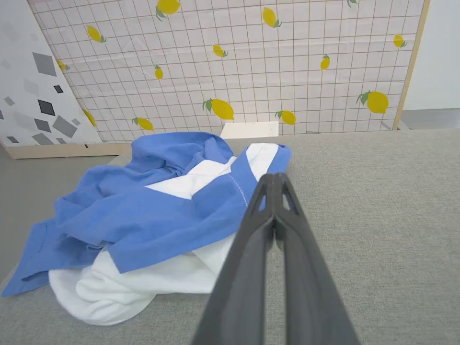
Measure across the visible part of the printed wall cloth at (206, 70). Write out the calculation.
Physical span ≈ 124.9 cm
Endpoints: (64, 70), (407, 70)
Apparent span = 407 - 64 = 343 px
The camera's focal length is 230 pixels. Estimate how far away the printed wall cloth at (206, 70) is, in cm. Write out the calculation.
Distance from the camera = focal length × physical span / apparent span = 230 × 124.9 / 343 = 83.8 cm
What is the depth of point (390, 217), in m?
0.250
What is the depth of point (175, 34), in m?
0.760
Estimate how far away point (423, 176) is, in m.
0.298
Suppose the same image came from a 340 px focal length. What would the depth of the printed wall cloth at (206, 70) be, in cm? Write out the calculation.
Distance from the camera = focal length × physical span / apparent span = 340 × 124.9 / 343 = 123.8 cm
